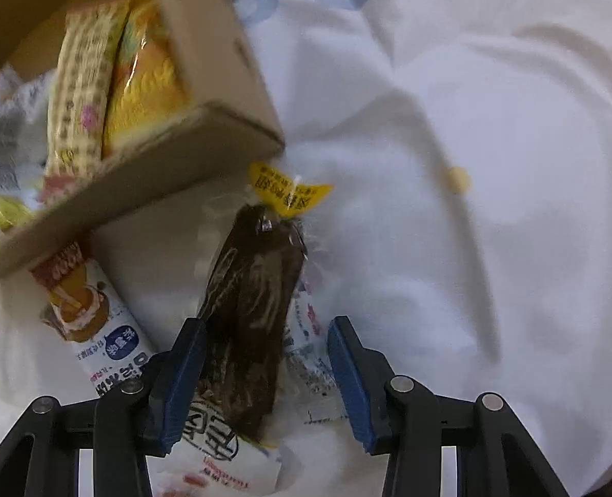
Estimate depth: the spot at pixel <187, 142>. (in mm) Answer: 60 mm
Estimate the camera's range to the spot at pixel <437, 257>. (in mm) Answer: 110 mm
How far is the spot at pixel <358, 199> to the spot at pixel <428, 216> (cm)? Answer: 2.8 cm
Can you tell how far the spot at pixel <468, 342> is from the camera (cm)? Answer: 10.6 cm
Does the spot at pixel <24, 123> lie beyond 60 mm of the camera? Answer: yes
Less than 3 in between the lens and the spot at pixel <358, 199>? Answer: no
